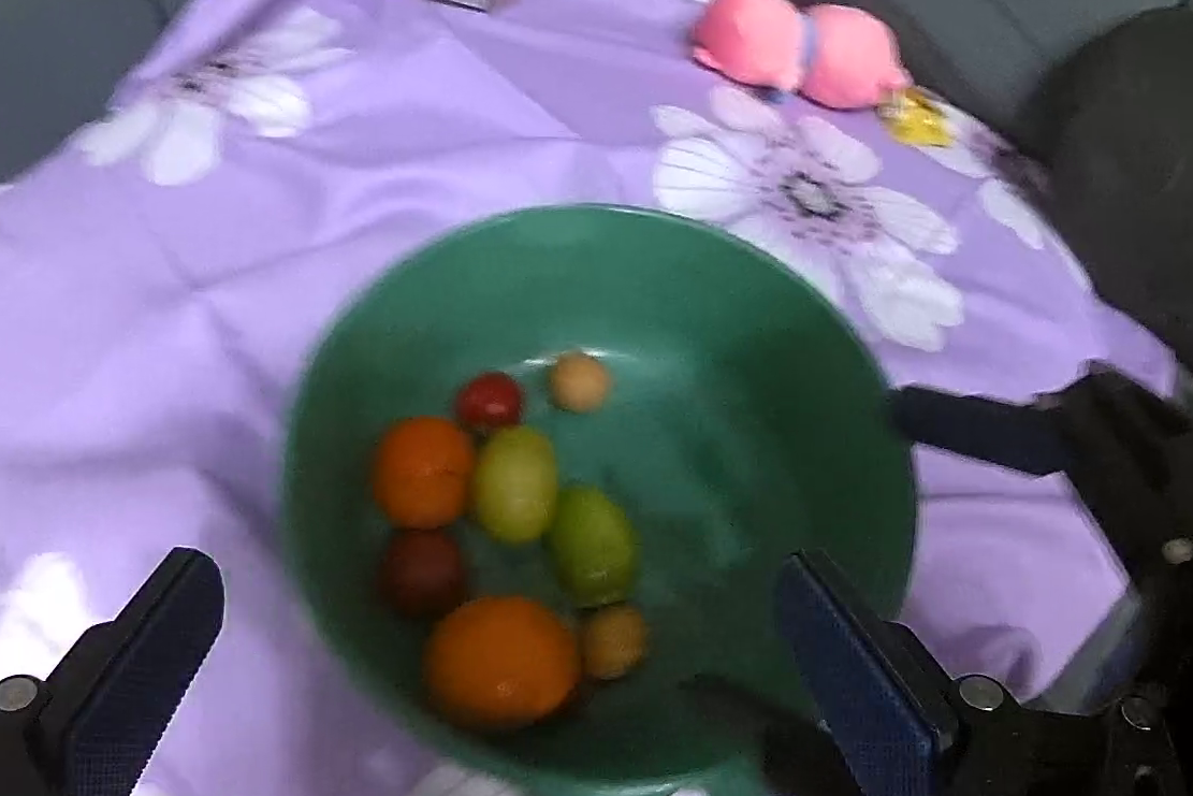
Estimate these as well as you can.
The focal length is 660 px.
Q: For a two-finger grasp, how wide is the yellow-green fruit at column 514, row 489?
A: About 3 centimetres, judging by the image.
Q: The length of the yellow-green fruit at column 514, row 489 is what?
A: Best guess, 4 centimetres.
Q: Out of the purple flowered cloth at column 49, row 396 and the yellow-green fruit at column 514, row 489, which is closer in?
A: I'd say the yellow-green fruit.
Q: what depth is the green bowl at column 741, row 436 at
A: It's about 27 centimetres away.
